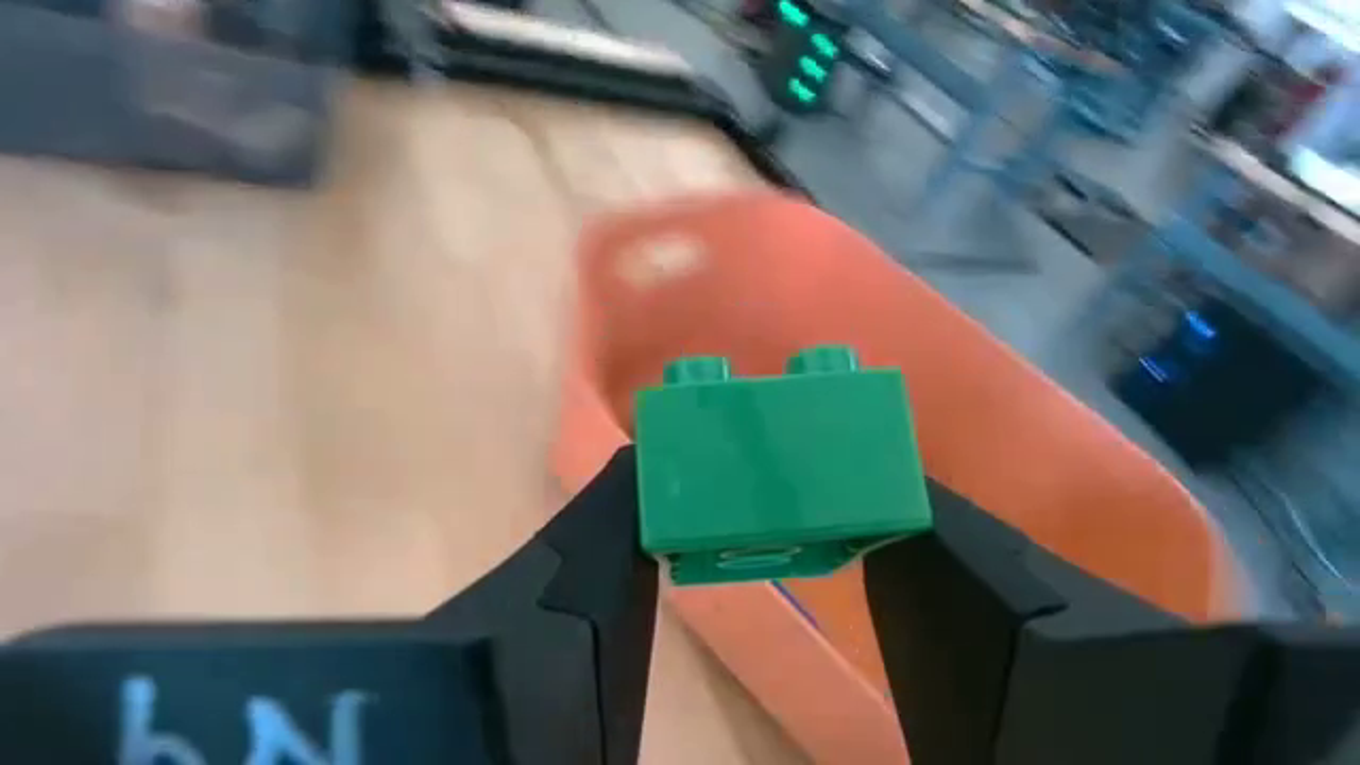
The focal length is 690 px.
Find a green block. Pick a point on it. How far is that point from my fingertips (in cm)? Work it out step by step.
Where the fingertips would meet: at (745, 494), depth ~ 10.9 cm
Green block: at (785, 468), depth ~ 7.7 cm
Forward = object depth - fingertip depth = 7.7 - 10.9 = -3.2 cm
Right of the fingertips ~ 0.1 cm
Down from the fingertips ~ -0.8 cm
Distance = sqrt(forward**2 + right**2 + down**2) = sqrt((-3.2)**2 + 0.1**2 + (-0.8)**2) = 3.3 cm
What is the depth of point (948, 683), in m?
0.07
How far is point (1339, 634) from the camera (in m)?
0.04
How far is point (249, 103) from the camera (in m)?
0.35
